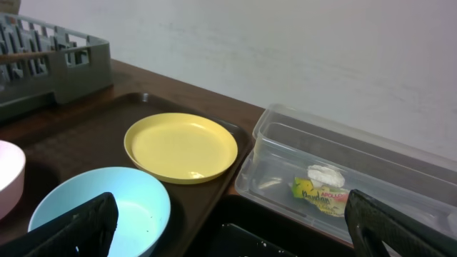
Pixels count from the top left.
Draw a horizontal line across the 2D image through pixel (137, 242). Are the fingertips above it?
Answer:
yes
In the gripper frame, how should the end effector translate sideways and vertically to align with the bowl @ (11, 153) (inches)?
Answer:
9.7 in to the left / 2.5 in down
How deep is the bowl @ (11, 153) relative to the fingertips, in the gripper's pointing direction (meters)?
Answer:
approx. 0.152 m
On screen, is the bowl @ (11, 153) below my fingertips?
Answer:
no
